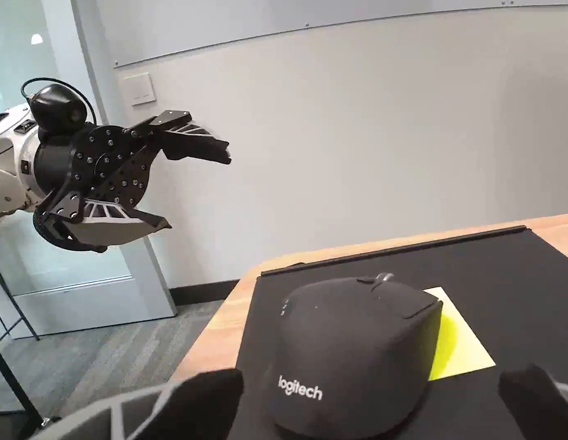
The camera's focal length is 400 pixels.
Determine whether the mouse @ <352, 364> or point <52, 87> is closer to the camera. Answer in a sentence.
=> In the comparison between the mouse @ <352, 364> and point <52, 87>, the closer to the camera is the mouse @ <352, 364>.
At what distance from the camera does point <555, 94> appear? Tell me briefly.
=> Measured from the camera, point <555, 94> is 1.64 m away.
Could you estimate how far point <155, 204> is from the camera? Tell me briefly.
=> Point <155, 204> has a depth from the camera of 2.12 m.
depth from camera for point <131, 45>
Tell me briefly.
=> In camera coordinates, point <131, 45> has a depth of 1.86 m.
